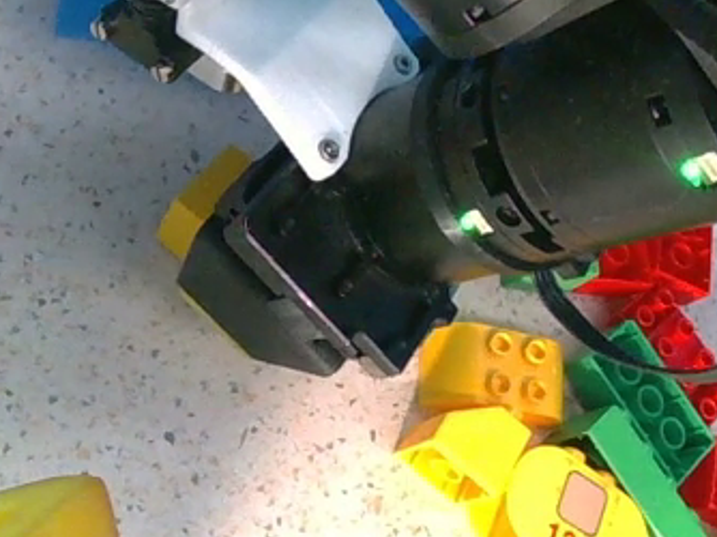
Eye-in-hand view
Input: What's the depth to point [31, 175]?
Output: roughly 29.9 cm
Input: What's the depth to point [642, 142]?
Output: roughly 15.3 cm
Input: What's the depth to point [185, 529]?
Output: roughly 28.0 cm
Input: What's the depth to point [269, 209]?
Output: roughly 20.9 cm
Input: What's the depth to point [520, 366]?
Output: roughly 32.6 cm
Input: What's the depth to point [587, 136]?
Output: roughly 16.1 cm
